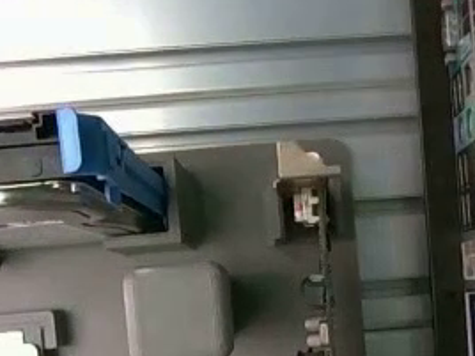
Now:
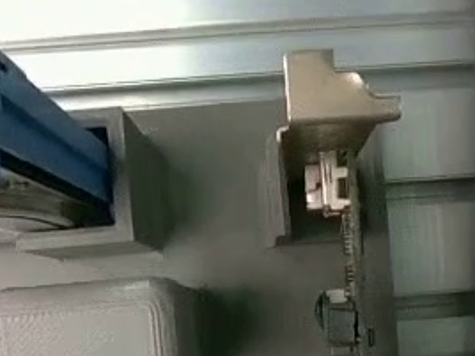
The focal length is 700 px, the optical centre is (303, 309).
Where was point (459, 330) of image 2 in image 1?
[409, 305]
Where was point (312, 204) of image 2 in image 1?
[298, 218]
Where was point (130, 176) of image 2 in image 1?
[178, 198]
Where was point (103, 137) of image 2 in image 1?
[161, 173]
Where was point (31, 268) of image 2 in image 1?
[104, 260]
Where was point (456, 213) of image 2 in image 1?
[405, 222]
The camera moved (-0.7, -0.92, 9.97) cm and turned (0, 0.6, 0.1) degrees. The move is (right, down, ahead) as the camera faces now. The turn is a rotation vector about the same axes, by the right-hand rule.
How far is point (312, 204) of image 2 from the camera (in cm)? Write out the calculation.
Match in image 1: (298, 218)
Lens distortion: small
Corrected for the turn = (298, 218) rotated by (0, -0.6, -0.1) degrees = (291, 218)
Parallax in x = 291 - 312 = -21 px
Pixels from centre = 291 - 303 = -12 px
Depth = (focal length * move right - pixels from centre * move ahead) / parallax = (700 * (-0.7) - (-12) * 9.97) / (-21) = (-490 - (-119.64)) / (-21) = -370.36 / (-21) = 17.6 cm
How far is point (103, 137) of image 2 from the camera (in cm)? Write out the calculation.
Match in image 1: (161, 173)
Lens distortion: small
Corrected for the turn = (161, 173) rotated by (0, -0.6, -0.1) degrees = (153, 173)
Parallax in x = 153 - 103 = 50 px
Pixels from centre = 153 - 303 = -150 px
Depth = (focal length * move right - pixels from centre * move ahead) / parallax = (700 * (-0.7) - (-150) * 9.97) / 50 = (-490 - (-1495.5)) / 50 = 1005.5 / 50 = 20.1 cm
